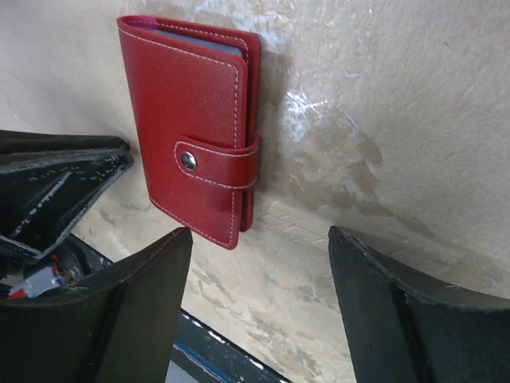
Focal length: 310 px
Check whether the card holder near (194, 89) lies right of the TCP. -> No.
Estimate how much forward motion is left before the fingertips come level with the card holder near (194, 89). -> Approx. 35 mm.
